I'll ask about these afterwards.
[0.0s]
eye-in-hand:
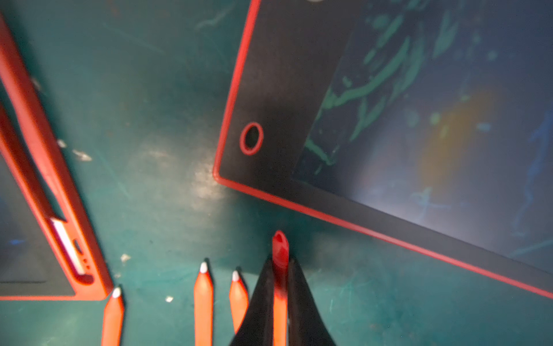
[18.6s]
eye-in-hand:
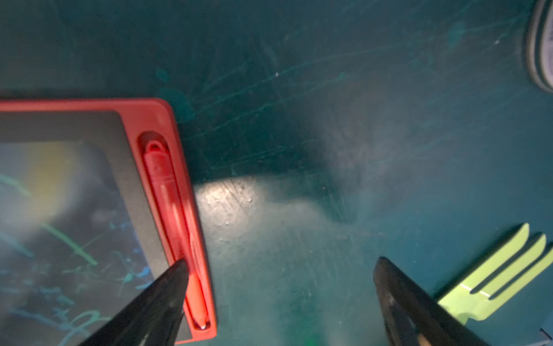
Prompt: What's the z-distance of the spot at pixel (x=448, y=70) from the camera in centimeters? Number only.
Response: 8.0

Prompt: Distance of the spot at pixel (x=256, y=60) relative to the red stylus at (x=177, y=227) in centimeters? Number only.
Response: 7.4

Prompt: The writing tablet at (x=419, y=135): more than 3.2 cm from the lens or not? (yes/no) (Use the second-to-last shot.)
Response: yes

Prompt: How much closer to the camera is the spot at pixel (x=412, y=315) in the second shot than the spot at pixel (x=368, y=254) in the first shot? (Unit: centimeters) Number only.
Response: 2.1

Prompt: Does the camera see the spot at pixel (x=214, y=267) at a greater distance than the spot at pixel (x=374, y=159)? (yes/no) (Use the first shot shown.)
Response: yes

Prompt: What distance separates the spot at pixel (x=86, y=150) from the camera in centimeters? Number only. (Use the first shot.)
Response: 7.6

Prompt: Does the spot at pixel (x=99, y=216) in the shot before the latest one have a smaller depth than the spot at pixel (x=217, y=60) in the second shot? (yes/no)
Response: no

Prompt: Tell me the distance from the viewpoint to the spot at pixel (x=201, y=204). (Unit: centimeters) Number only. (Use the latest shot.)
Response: 8.8

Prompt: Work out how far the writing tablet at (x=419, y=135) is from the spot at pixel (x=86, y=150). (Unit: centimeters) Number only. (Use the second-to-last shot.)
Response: 12.7

